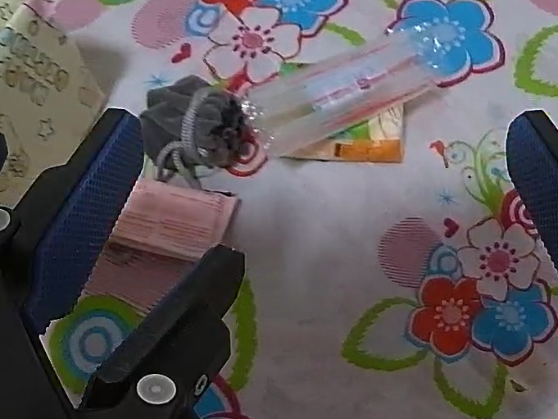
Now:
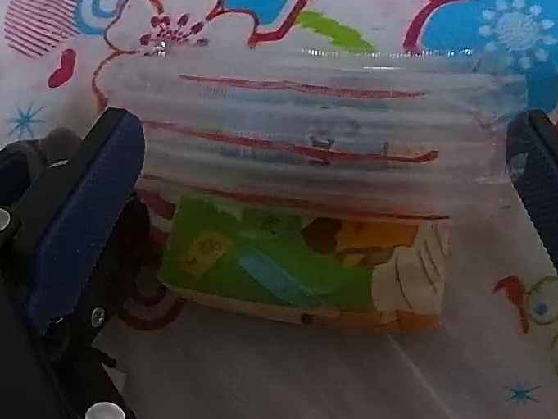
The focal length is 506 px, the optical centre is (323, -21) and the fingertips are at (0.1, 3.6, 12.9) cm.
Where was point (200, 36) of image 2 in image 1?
[268, 36]
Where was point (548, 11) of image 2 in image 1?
[463, 23]
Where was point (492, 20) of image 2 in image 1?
[429, 27]
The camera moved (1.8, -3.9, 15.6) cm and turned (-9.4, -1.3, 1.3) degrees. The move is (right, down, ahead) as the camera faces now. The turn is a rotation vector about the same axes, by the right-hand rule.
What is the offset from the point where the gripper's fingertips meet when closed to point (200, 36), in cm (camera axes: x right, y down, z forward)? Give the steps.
Match in image 1: (268, 36)
Lens distortion: small
Without the rotation = (268, 36) rotated by (9.4, 1.3, -1.3) degrees = (280, -46)
Shift in y = -46 - 36 = -82 px
Pixels from centre = -46 - (-21) = -25 px
Depth = (focal length × move down - pixels from centre × move ahead) / shift = (506 × (-3.9) - (-25) × 15.6) / (-82) = (-1973.4 - (-390)) / (-82) = -1583.4 / (-82) = 19.3 cm
Right of the camera = (x - centre x) × depth / focal length = (200 - 323) × 19.3 / 506 = -4.7 cm
Down from the camera = (y - centre y) × depth / focal length = (36 - (-21)) × 19.3 / 506 = 2.2 cm
From the fingertips = (right, down, depth) - fingertips = (-4.7, 2.2, 19.3) - (0.1, 3.6, 12.9) = (-4.8, -1.4, 6.4) cm
Would the fingertips close on that exact spot? no
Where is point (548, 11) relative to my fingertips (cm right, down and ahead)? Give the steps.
Match in image 1: (463, 23)
Lens distortion: significant, but it mostly cancels in the depth
Without the rotation = (463, 23) rotated by (9.4, 1.3, -1.3) degrees = (475, -64)
Shift in y = -64 - 11 = -75 px
Pixels from centre = -64 - (-21) = -43 px
Depth = (focal length × move down - pixels from centre × move ahead) / shift = (506 × (-3.9) - (-43) × 15.6) / (-75) = (-1973.4 - (-670.8)) / (-75) = -1302.6 / (-75) = 17.4 cm
Right of the camera ≈ 8.3 cm
Down from the camera ≈ 1.2 cm
From the fingertips = (right, down, depth) - fingertips = (8.3, 1.2, 17.4) - (0.1, 3.6, 12.9) = (8.2, -2.4, 4.5) cm
Would the fingertips close on that exact spot? no
